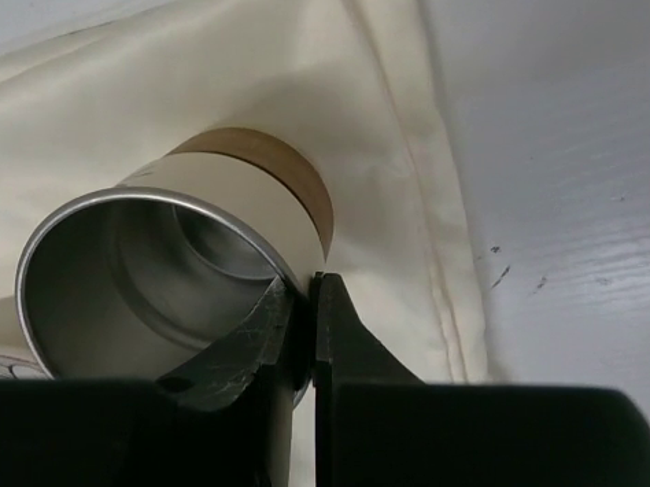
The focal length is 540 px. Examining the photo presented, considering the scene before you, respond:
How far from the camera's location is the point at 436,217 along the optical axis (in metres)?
0.191

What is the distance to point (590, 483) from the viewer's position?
3.0 cm

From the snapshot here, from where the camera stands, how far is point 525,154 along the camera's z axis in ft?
0.584

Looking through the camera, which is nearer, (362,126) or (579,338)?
(362,126)

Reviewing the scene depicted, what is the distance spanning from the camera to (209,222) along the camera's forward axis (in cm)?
19.2

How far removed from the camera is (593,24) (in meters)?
0.158

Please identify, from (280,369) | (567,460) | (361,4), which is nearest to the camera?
(567,460)

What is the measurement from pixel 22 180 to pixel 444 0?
6.91 inches

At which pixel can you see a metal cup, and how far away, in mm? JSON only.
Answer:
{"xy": [225, 221], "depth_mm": 121}

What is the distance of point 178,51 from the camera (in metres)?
0.182

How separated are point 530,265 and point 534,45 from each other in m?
0.077

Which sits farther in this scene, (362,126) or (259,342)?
(362,126)

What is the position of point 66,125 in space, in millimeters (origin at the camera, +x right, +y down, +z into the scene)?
(-98, -45, 202)

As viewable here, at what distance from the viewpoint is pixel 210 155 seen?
157mm

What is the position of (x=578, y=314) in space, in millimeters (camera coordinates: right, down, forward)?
(94, 26, 199)

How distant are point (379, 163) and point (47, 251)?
107 mm

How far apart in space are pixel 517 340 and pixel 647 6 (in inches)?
4.83

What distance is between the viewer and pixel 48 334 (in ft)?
0.489
